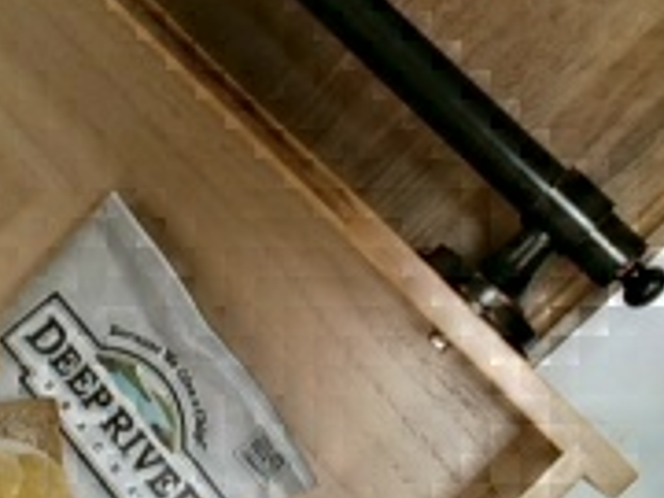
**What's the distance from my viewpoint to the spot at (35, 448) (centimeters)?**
40.0

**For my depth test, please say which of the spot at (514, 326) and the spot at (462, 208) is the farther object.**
spot at (462, 208)

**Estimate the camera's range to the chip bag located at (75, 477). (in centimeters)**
39.8

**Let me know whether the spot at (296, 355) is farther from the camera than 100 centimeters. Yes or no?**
no

